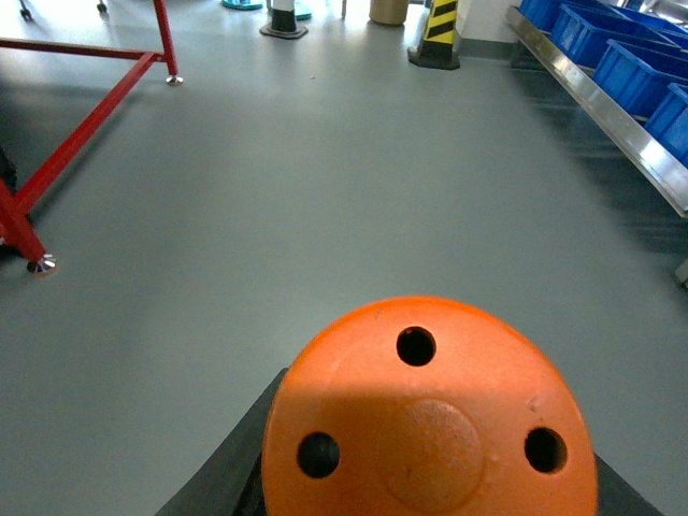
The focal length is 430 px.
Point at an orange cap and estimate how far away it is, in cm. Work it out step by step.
Pixel: (430, 420)
Edge pixels: (271, 406), (578, 406)
Apparent span = 578 − 271 = 307 px
Actual span ≈ 5.0 cm
Depth = focal length × actual span ÷ apparent span = 430 × 5.0 ÷ 307 = 7.0 cm
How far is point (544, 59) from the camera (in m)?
2.255
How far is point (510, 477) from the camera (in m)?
0.067
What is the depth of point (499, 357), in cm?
6.7
